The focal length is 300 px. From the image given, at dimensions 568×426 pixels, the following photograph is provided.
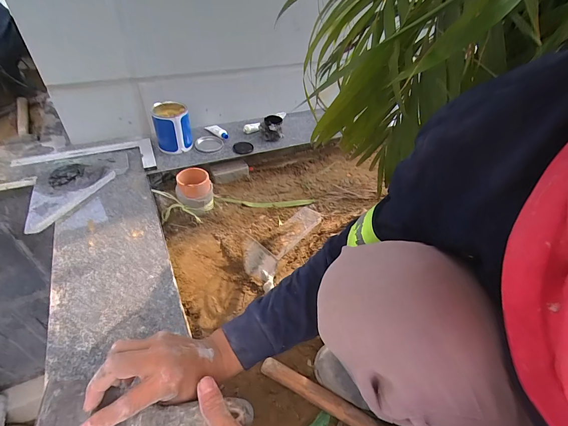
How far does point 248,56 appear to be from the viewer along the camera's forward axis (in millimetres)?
869

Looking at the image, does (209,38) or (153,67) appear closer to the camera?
(209,38)

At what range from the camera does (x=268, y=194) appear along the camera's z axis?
975 mm

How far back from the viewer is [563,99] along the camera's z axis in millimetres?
161

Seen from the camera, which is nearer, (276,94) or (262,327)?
(262,327)

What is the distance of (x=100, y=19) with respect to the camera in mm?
801

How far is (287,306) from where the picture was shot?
37.0 centimetres

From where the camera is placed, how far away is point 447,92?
1.005ft

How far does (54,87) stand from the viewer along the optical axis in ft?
2.653

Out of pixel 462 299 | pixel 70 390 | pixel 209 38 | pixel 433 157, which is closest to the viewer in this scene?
pixel 462 299

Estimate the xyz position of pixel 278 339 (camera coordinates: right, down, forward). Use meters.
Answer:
(-0.006, 0.152, 0.359)

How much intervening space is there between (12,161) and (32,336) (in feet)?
2.388

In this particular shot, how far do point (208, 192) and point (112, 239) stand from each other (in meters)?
0.259

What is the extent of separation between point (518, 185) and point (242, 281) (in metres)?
0.605

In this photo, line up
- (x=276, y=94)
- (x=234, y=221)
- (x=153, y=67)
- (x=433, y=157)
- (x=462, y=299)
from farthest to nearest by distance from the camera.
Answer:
(x=276, y=94), (x=153, y=67), (x=234, y=221), (x=433, y=157), (x=462, y=299)

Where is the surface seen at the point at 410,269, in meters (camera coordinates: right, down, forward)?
(0.091, 0.040, 0.212)

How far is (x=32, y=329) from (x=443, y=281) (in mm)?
1466

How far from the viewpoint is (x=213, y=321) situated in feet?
2.114

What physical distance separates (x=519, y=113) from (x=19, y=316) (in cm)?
146.8

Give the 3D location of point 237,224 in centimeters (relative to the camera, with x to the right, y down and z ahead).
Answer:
(-13.2, 3.3, 83.8)

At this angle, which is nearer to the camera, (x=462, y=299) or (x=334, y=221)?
(x=462, y=299)

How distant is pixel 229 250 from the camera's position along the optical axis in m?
0.759

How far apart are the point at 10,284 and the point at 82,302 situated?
0.662 metres
